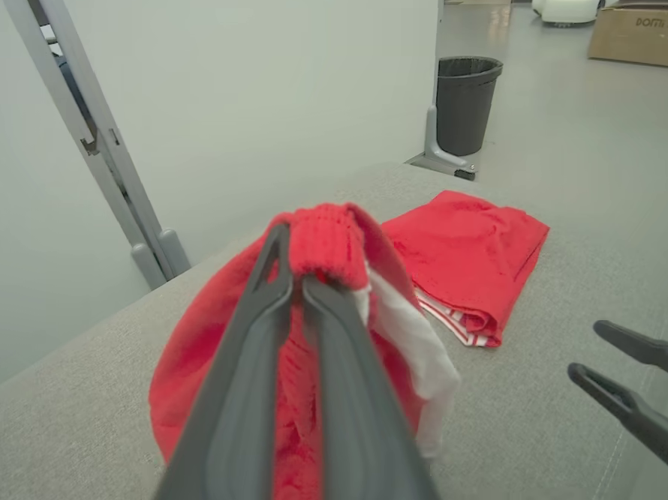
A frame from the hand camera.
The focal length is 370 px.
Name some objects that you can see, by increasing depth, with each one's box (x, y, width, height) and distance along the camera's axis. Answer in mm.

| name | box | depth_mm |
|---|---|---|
| folded red cloth | [382, 191, 167, 156] | 437 |
| black trash can | [436, 56, 67, 101] | 1236 |

